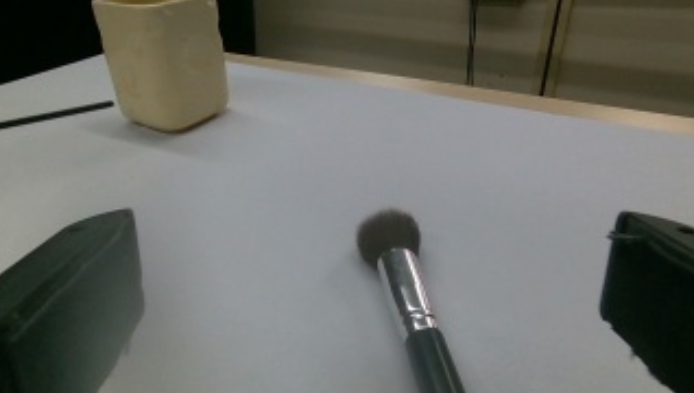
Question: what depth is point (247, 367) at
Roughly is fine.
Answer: It's about 20 centimeters away.

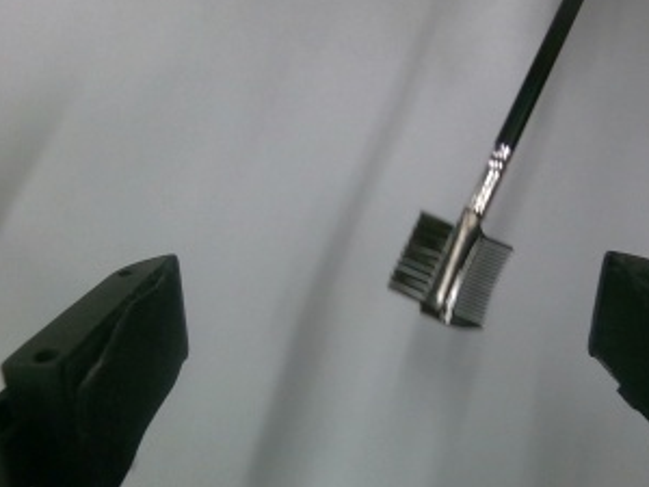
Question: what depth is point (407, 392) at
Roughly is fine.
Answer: It's about 17 centimeters away.

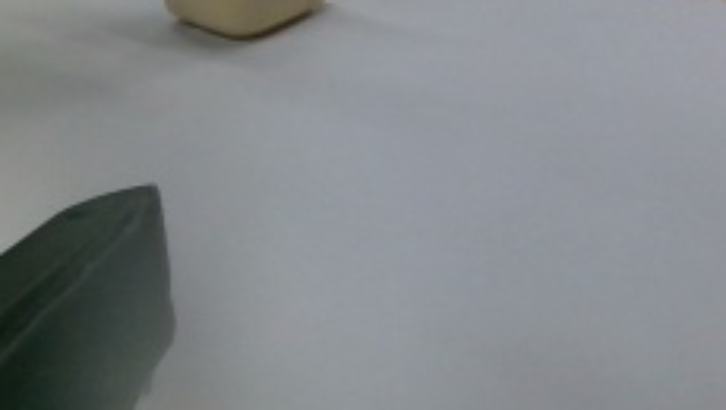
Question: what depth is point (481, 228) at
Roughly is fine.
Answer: It's about 24 centimeters away.

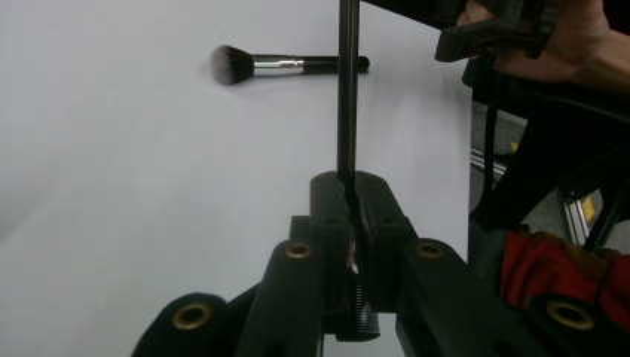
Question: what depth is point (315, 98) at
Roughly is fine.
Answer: It's about 32 centimeters away.

